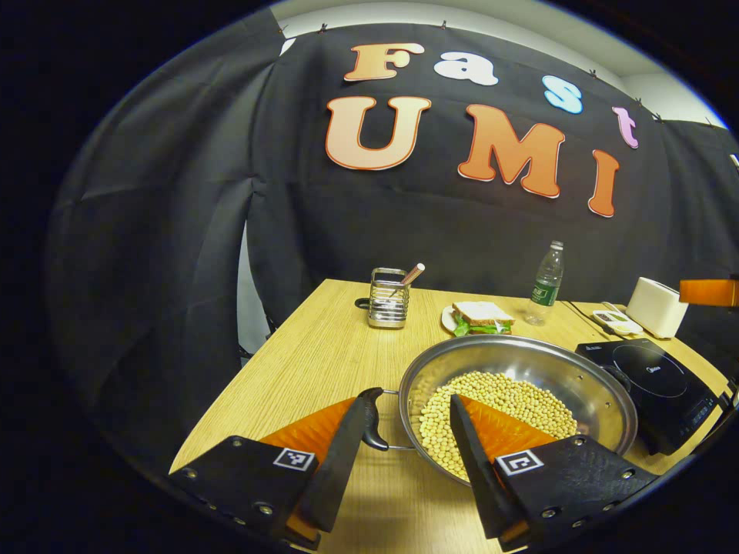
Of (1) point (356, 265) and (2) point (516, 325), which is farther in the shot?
(1) point (356, 265)

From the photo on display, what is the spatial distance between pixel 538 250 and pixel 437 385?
2.222 feet

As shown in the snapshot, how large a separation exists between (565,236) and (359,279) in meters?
0.738

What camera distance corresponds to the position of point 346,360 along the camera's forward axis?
33.4cm

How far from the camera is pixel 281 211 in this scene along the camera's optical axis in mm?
742

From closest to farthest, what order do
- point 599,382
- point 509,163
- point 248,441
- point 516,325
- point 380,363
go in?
point 248,441
point 599,382
point 380,363
point 516,325
point 509,163

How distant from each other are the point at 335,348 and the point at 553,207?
790mm

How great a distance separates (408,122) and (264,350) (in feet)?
2.394

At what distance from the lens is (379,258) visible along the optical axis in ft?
2.557

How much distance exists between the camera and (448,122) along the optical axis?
56.3cm

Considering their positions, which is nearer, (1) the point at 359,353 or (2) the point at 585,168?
(1) the point at 359,353

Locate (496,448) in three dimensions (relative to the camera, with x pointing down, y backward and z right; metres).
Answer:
(0.085, -0.071, 0.051)

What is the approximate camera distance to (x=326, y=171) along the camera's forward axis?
0.691 meters

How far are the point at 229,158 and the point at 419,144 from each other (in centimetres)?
56.1

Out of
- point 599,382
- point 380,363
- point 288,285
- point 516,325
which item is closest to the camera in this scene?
point 599,382

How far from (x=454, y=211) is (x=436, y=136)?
0.269 m

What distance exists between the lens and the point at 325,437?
0.092 metres

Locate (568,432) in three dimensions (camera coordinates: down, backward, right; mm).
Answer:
(205, -152, 215)

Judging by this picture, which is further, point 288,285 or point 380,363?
point 288,285

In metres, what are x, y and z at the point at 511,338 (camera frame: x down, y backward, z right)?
(0.098, -0.289, 0.194)

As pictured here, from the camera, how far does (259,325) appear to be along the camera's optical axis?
0.780 meters

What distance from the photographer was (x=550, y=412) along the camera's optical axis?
19.5cm

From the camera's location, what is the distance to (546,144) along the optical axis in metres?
0.521
